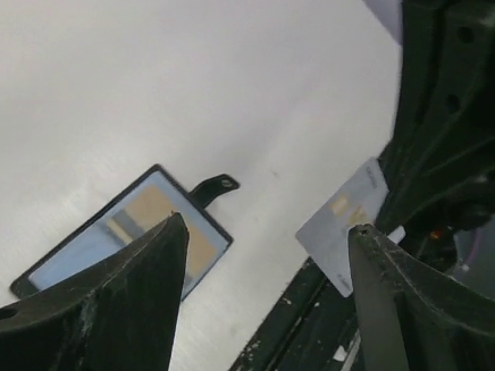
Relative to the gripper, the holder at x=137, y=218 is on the left.
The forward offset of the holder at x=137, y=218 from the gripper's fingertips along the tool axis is 13.3 centimetres.
